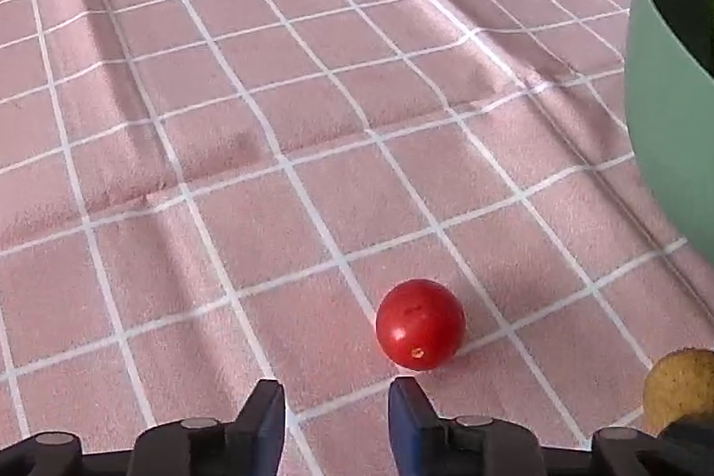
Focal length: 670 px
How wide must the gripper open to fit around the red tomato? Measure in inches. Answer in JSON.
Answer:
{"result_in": 1.1}
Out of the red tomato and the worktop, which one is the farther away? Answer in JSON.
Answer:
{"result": "worktop"}
